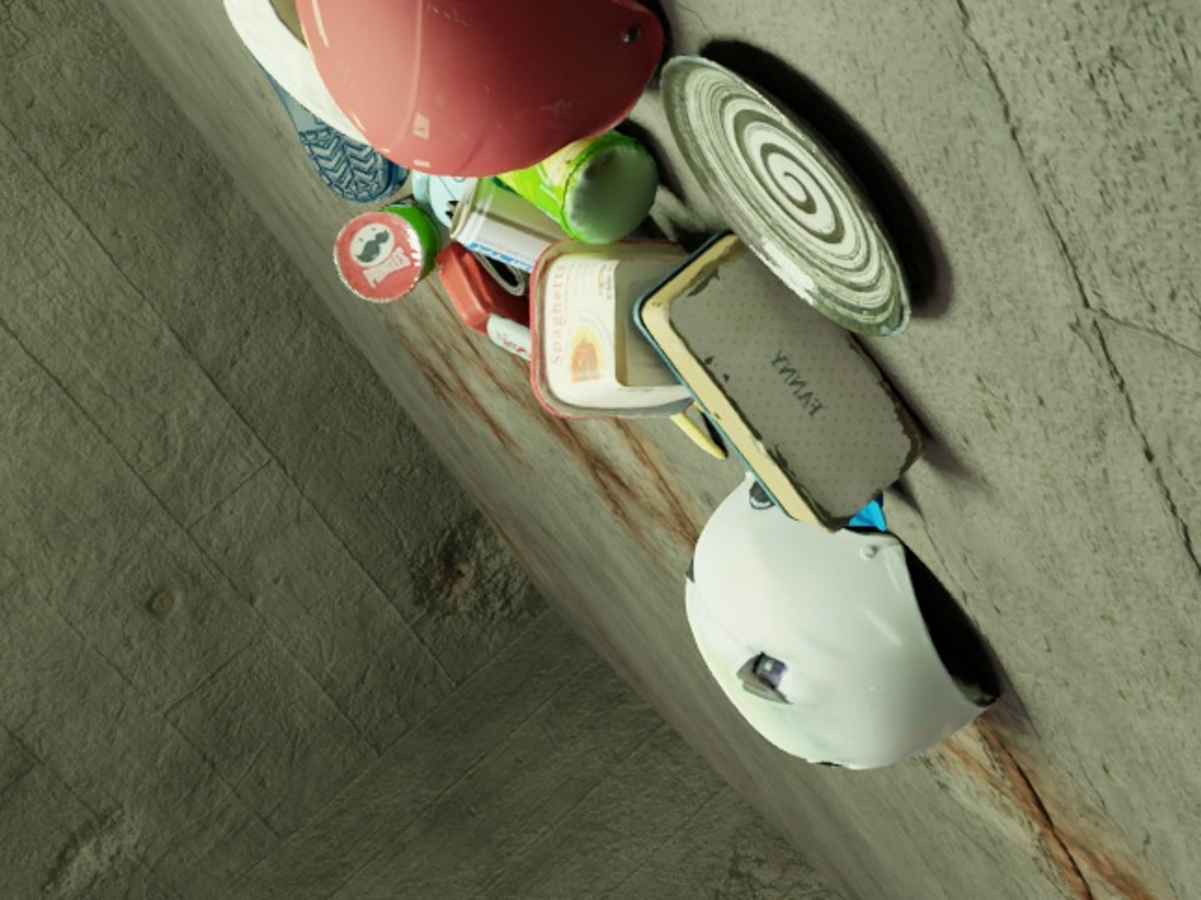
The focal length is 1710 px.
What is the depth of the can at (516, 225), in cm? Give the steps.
Edges: (462, 186), (551, 247)
True size across the line of sight ~ 7.2 cm
Size in the image = sqrt((551 - 462)**2 + (247 - 186)**2) = 108 px
Depth = focal length * true size / size in the image = 1710 * 7.2 / 108 = 114.0 cm
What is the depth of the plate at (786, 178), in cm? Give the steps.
Edges: (663, 66), (908, 323)
True size across the line of sight ~ 17.9 cm
Size in the image = sqrt((908 - 663)**2 + (323 - 66)**2) = 355 px
Depth = focal length * true size / size in the image = 1710 * 17.9 / 355 = 86.2 cm
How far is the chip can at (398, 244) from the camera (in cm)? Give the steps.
Edges: (347, 287), (429, 209)
True size across the line of sight ~ 9.4 cm
Size in the image = sqrt((429 - 347)**2 + (287 - 209)**2) = 113 px
Depth = focal length * true size / size in the image = 1710 * 9.4 / 113 = 142.2 cm
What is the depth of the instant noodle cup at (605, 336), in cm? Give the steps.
Edges: (613, 242), (613, 418)
True size across the line of sight ~ 10.9 cm
Size in the image = 418 - 242 = 176 px
Depth = focal length * true size / size in the image = 1710 * 10.9 / 176 = 105.9 cm
